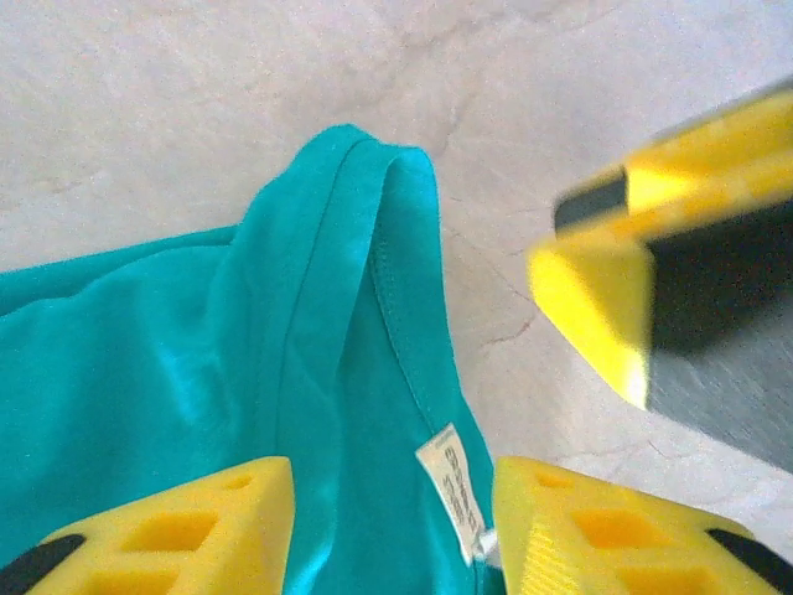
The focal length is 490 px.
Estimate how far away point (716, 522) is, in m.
0.065
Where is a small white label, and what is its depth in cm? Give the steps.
Position in the image: (457, 487)
Edges: (433, 437), (487, 552)
Apparent size = √((487 − 433)² + (552 − 437)²) = 127 px
Real size ≈ 4.2 cm
Depth = focal length × real size ÷ apparent size = 490 × 4.2 ÷ 127 = 16.2 cm
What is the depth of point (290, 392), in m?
0.123
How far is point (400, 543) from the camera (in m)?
0.147
